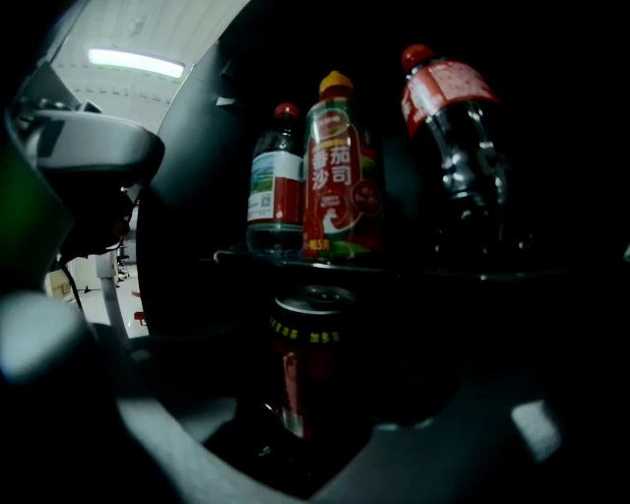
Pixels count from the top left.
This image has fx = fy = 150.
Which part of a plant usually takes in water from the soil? The roots
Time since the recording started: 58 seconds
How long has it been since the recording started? 58 seconds
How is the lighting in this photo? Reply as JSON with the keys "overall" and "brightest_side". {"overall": "dark", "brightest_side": "left"}
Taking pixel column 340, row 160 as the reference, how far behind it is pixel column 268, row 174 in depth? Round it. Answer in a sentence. Behind pixel column 340, row 160, at a greater camera distance, sits pixel column 268, row 174, by 0.05 m.
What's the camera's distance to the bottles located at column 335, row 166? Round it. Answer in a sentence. The estimated depth of the bottles located at column 335, row 166 from the camera is 0.07 m.
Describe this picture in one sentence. In a dark, wide-angle view, several packaged drinks stand on two levels inside a shadowy space, with a bright room visible at the left.
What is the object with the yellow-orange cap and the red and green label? It is a bottle with Chinese writing on its label.
